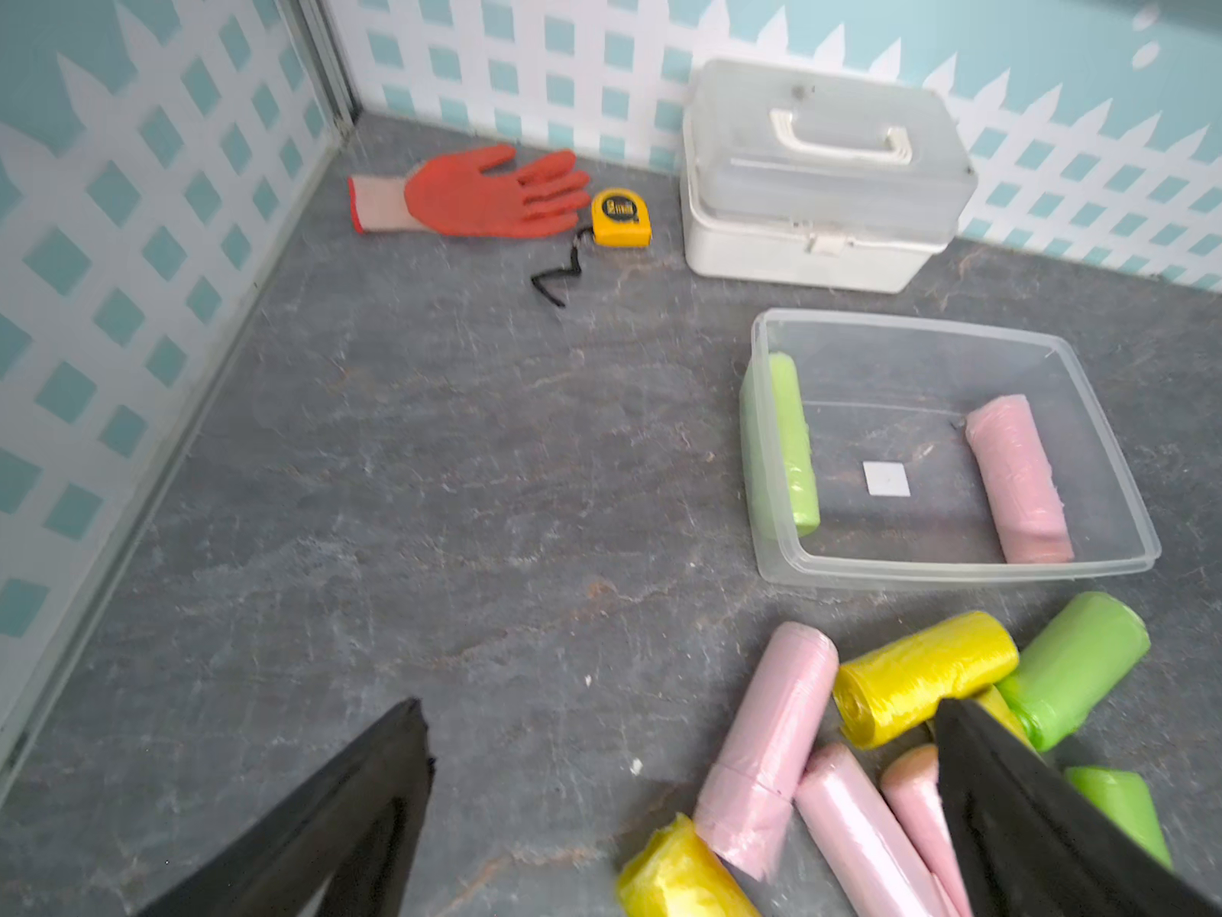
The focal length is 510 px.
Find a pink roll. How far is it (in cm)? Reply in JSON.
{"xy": [741, 816], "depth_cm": 29.1}
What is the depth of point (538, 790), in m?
0.320
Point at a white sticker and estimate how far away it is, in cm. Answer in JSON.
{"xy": [884, 472], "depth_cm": 46.5}
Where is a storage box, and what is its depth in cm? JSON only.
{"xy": [829, 179], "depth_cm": 44.5}
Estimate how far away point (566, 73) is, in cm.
54.8
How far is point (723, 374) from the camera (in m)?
0.484
